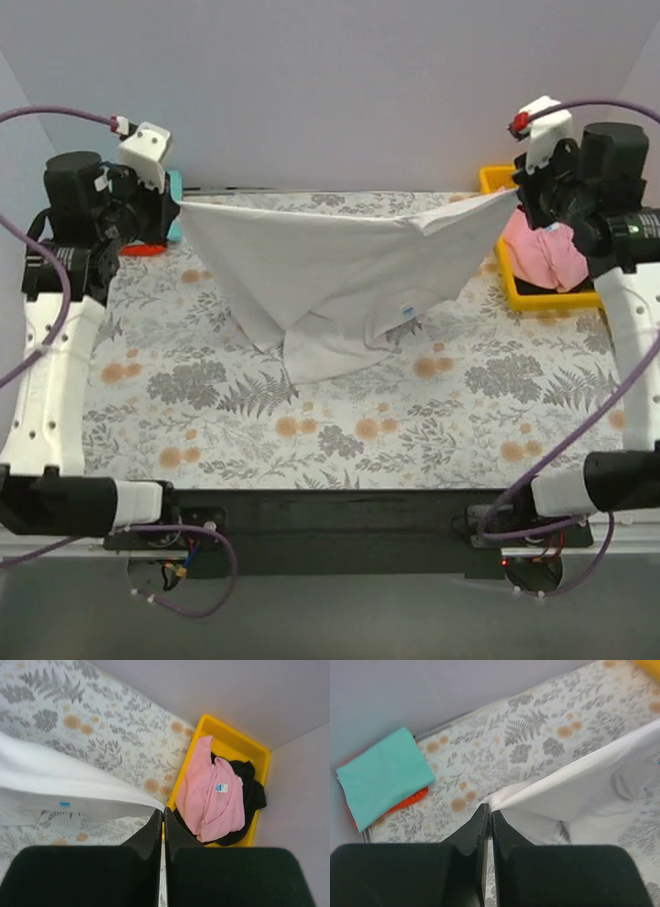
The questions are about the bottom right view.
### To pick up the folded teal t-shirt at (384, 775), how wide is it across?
24.0 cm

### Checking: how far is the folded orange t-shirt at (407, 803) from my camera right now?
54.1 cm

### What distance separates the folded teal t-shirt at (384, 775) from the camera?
54.9 cm

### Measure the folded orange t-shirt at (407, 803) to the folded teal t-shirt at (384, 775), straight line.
10.2 cm

